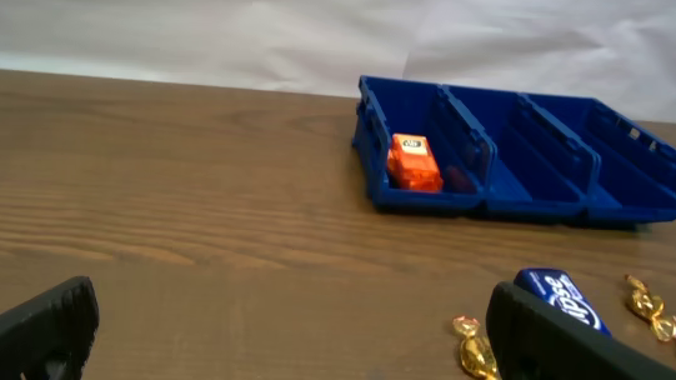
Question: If a robot cleared objects in order of distance from the camera, nearest first, would the orange candy at pixel (412, 168) be cleared before the gold-wrapped candy at pixel (476, 356)?
Answer: no

Question: If the arm drove the camera straight at either of the gold-wrapped candy at pixel (476, 356) or the orange candy at pixel (412, 168) at the same speed, which would leave more time to stop before impact?
Answer: the orange candy

